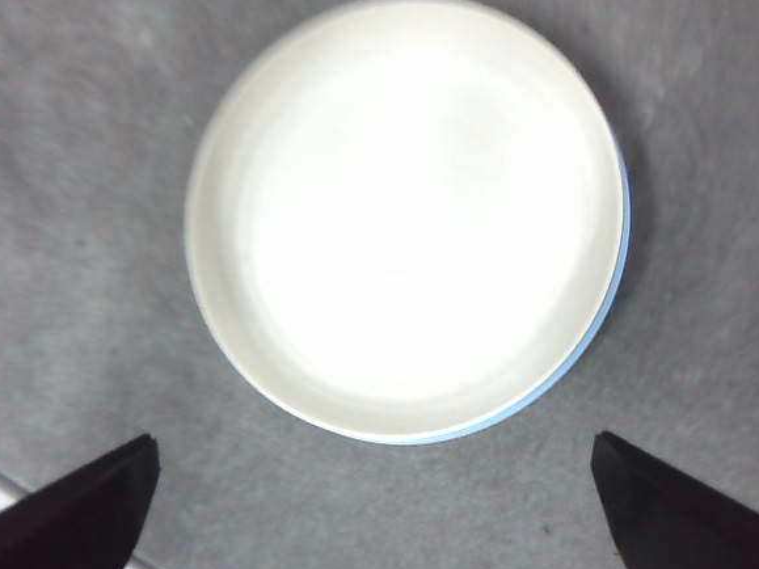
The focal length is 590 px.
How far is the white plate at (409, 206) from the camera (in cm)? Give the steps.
Physical span: about 22.0 cm
Edge pixels: (186, 220), (628, 220)
Span in pixels = 628 - 186 = 442 px
Distance from the camera = focal length * physical span / span in pixels = 590 * 22.0 / 442 = 29.4 cm
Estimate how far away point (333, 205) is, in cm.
30.5
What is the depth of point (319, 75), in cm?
30.5
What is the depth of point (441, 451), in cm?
28.3
